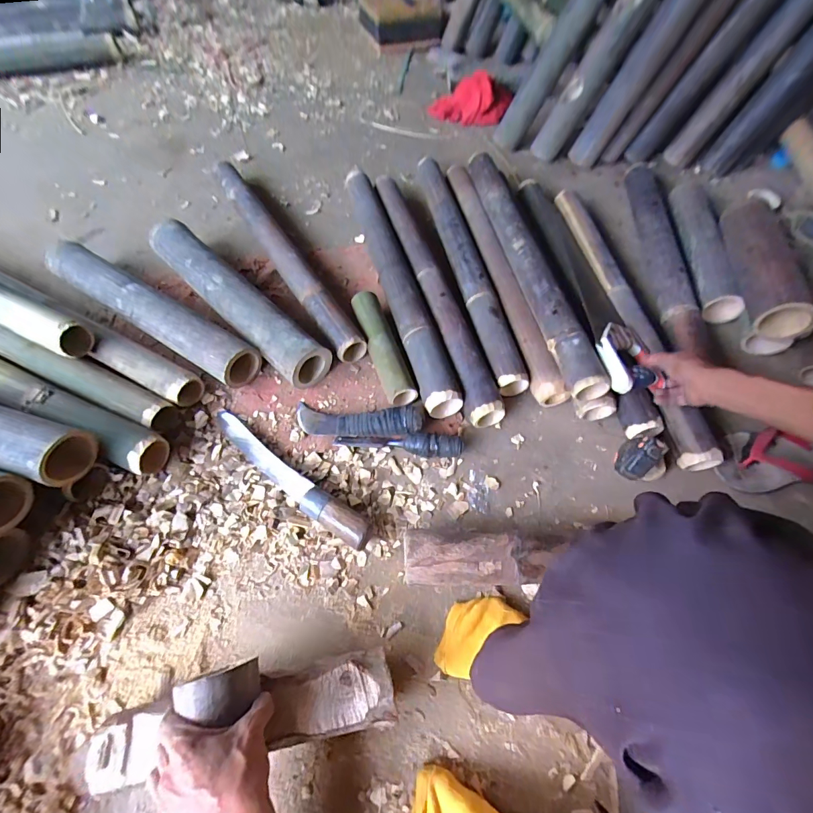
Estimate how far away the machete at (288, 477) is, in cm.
59.3
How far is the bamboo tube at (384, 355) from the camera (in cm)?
70.7
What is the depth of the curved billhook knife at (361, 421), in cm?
64.0
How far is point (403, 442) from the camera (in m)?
0.603
